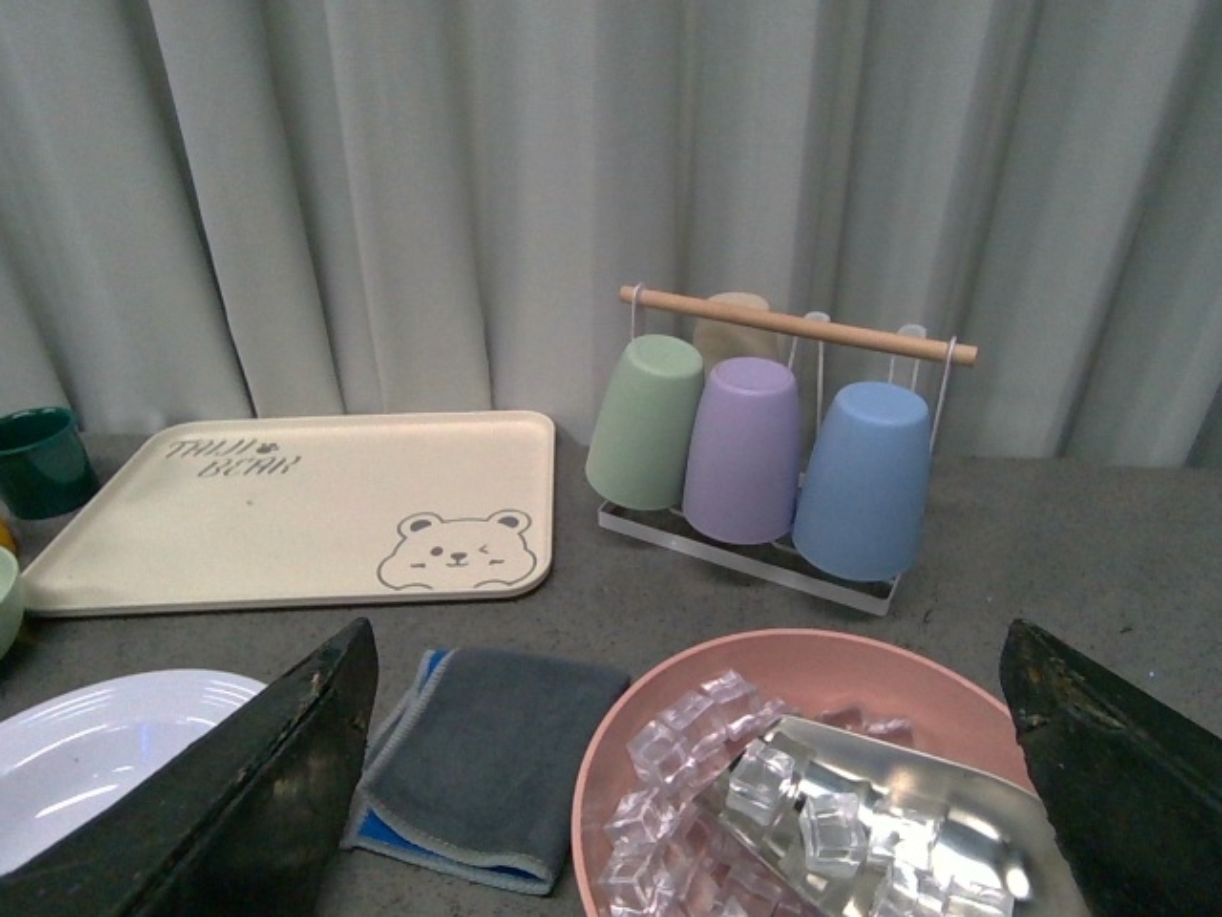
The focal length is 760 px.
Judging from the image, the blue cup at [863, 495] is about 12.0 centimeters long.
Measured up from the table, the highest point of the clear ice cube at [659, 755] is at 8.3 centimeters.
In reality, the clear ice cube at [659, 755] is 2.8 centimeters wide.
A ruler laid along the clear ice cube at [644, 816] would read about 2.9 centimeters.
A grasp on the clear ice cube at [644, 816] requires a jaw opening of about 2.0 centimeters.
